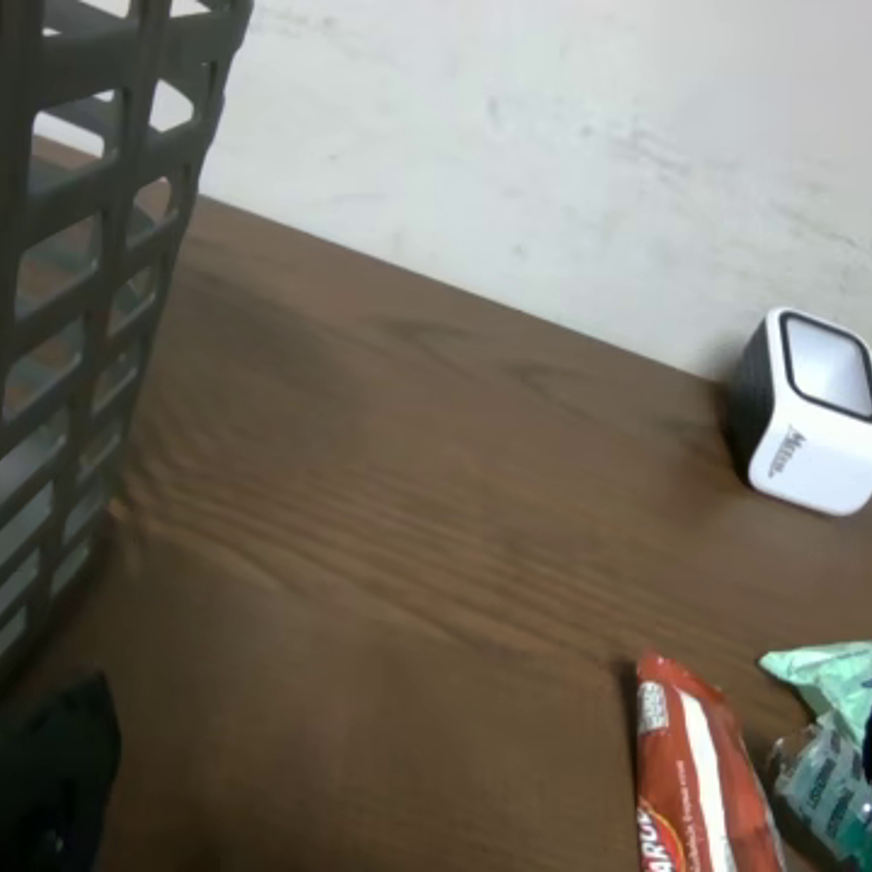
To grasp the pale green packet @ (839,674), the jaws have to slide right.
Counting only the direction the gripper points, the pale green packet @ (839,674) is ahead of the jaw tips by 20 centimetres.
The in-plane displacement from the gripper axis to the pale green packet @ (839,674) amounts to 16 centimetres to the right and 18 centimetres down.
